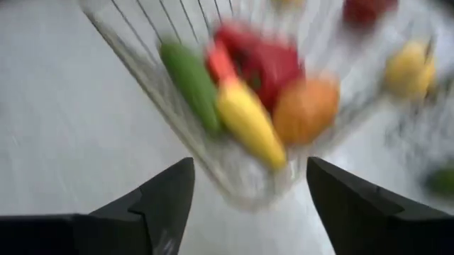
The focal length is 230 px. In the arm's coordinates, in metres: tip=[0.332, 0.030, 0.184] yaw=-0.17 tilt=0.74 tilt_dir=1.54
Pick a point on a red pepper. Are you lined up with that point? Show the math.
Red pepper: pixel (265, 57)
Where the gripper would land if lowered vertically: (259, 199)
Gap right in the picture ≈ 0.016 m
Gap up in the picture ≈ 0.163 m
Picture right, in the arm's axes = (cos(yaw), sin(yaw)) = (cos(-0.17), sin(-0.17)) = (0.986, -0.169)
Picture up, in the arm's axes = (-sin(yaw), cos(yaw)) = (0.169, 0.986)
Move = gap right · picture right + gap up · picture up = 0.016 · (0.986, -0.169) + 0.163 · (0.169, 0.986) = (0.043, 0.158) m
Target = tip + move = (0.332, 0.030) + (0.043, 0.158) = (0.375, 0.188) m
Distance to move = √(0.043² + 0.158²) = 0.164 m
Lined up (within 0.02 m)? 0.164 ≥ 0.02, so no
